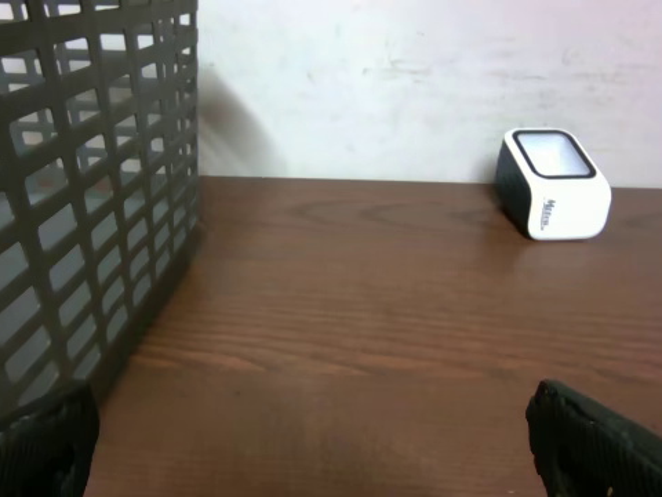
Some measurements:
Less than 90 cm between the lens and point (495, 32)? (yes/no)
Yes.

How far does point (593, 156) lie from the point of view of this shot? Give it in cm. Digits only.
58.4

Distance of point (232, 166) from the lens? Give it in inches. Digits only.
23.0

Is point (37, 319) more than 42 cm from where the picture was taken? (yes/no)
No.

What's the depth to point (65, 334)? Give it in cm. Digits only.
21.9

